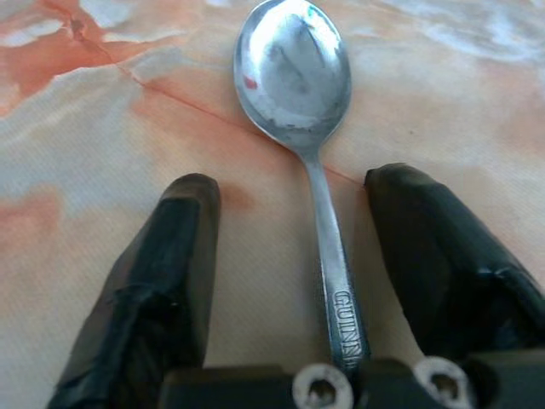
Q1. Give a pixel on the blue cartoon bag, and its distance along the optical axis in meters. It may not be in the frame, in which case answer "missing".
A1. missing

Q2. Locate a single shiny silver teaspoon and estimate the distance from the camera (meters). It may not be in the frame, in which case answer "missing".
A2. (301, 128), 0.118 m

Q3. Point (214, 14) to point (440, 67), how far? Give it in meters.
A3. 0.101

